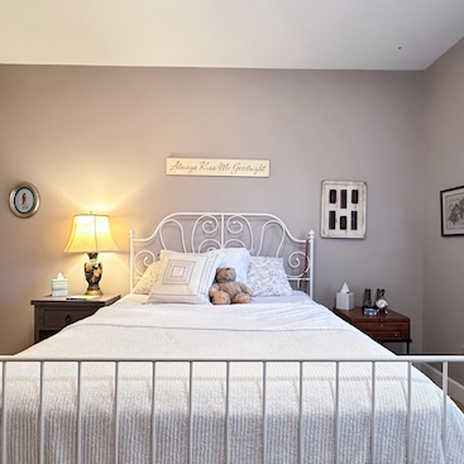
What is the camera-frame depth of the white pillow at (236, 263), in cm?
300.6
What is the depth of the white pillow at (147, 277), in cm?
300.8
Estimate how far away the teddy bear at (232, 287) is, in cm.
277.7
